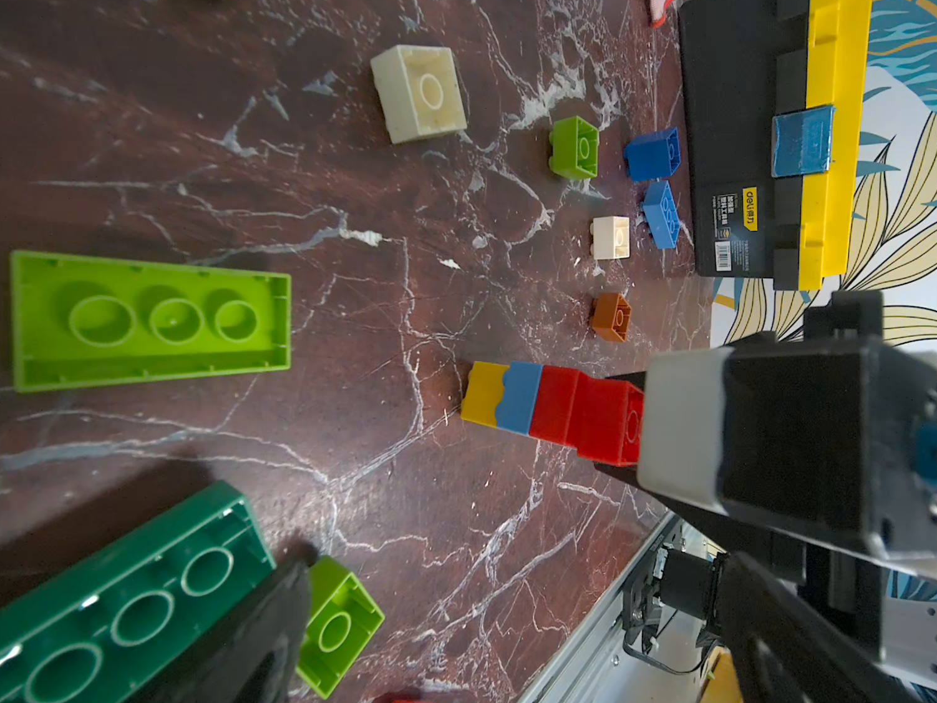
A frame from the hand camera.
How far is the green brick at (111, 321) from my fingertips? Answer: Looks like 126 millimetres.
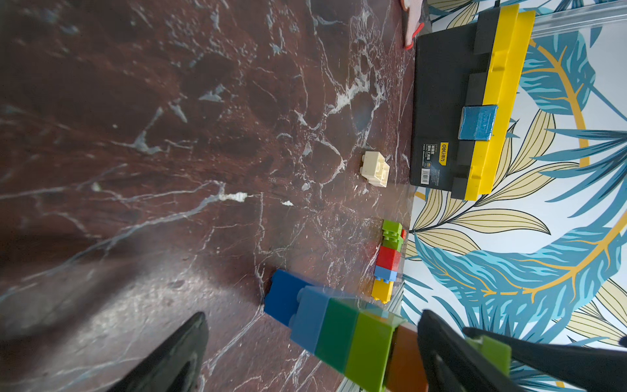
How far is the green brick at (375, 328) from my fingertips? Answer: Looks like 43 millimetres.
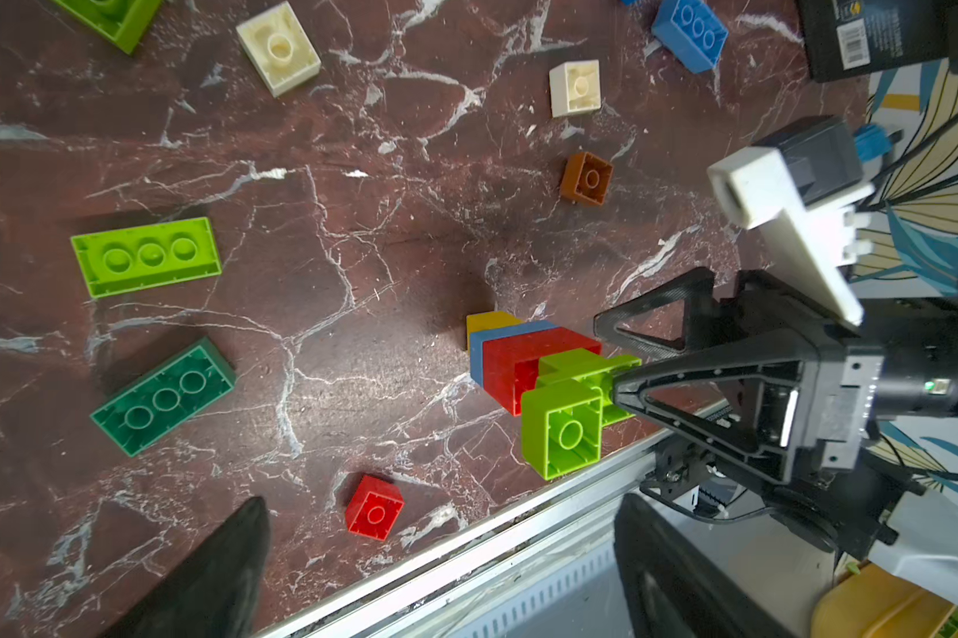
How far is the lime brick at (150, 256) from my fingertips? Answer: Looks like 219 millimetres.
